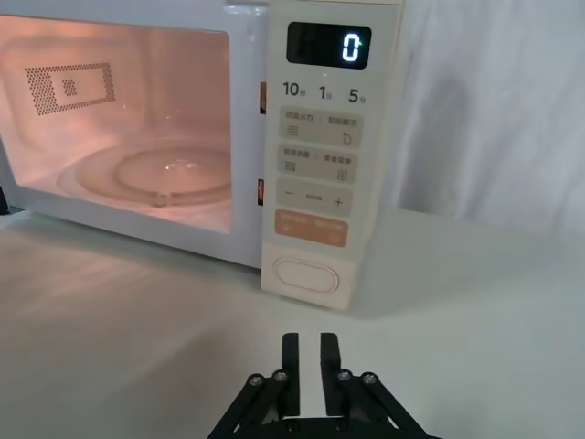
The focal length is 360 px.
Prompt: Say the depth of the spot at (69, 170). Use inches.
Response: 17.8 inches

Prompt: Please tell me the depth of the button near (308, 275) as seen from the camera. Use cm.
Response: 30.2 centimeters

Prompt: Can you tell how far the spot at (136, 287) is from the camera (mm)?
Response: 338 millimeters

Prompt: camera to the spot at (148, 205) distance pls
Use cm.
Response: 38.5 centimeters

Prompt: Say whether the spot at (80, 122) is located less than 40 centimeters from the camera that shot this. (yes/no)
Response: no

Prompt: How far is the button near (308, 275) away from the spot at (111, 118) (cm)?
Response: 42.3 centimeters

